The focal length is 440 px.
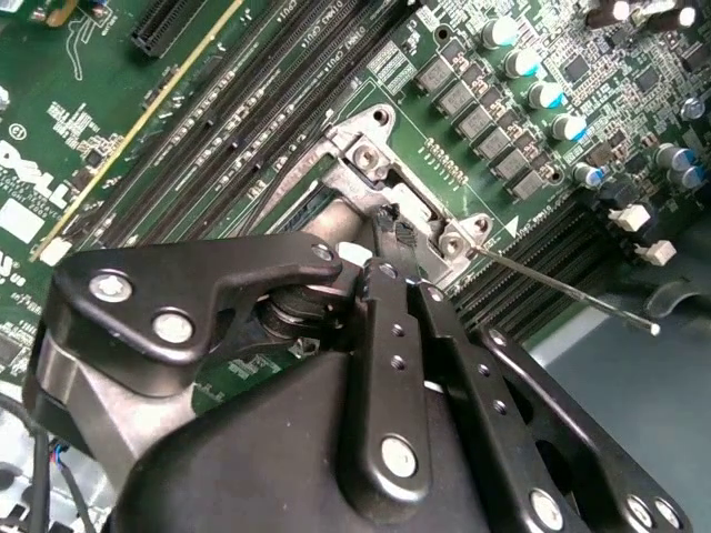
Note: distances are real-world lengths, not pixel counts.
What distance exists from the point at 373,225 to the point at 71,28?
0.111m

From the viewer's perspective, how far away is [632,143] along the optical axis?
16.0 centimetres

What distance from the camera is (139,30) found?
0.125 meters

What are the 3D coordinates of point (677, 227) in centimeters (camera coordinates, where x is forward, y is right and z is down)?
(17.5, 13.0, -1.5)

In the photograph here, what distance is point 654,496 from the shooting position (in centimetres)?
8.5

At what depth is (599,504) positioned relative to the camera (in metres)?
0.082

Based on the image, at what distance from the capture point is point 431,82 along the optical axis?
140 mm

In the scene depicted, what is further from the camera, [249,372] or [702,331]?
[249,372]

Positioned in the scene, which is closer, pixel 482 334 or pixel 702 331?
pixel 482 334

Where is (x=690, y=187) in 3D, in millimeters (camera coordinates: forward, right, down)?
(161, 124, -29)

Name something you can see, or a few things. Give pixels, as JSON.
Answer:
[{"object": "thin wire locking lever", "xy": [567, 291]}]

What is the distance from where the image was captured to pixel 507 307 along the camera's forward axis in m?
0.182

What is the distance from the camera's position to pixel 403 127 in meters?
0.152

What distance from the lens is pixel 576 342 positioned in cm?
18.7

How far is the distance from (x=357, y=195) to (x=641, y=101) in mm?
106

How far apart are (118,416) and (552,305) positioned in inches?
6.66

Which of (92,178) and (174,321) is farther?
(92,178)

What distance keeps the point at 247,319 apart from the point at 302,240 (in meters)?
0.027
